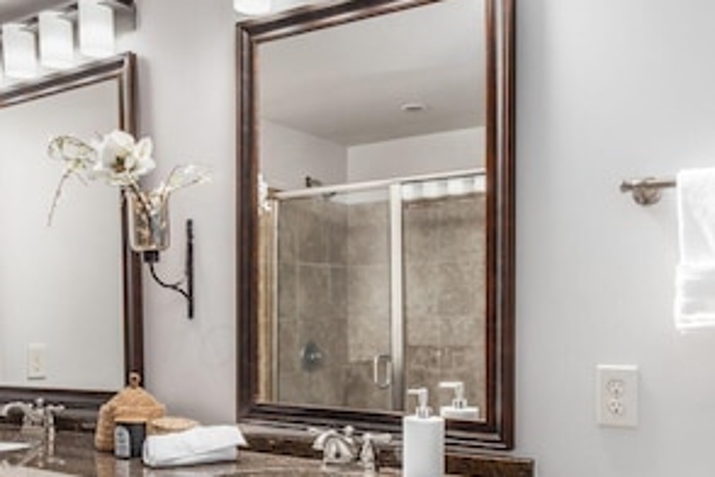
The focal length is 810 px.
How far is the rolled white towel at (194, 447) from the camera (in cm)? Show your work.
Endpoints: (142, 451), (245, 440)
Real span ≈ 23.7 cm
Span in the image = √((245 - 142)² + (451 - 440)²) = 104 px
Depth = focal length × real span / span in the image = 810 × 23.7 / 104 = 184.6 cm
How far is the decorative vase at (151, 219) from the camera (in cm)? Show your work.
Endpoints: (148, 192), (148, 255)
Real span ≈ 16.6 cm
Span in the image = 255 - 192 = 63 px
Depth = focal length × real span / span in the image = 810 × 16.6 / 63 = 213.4 cm
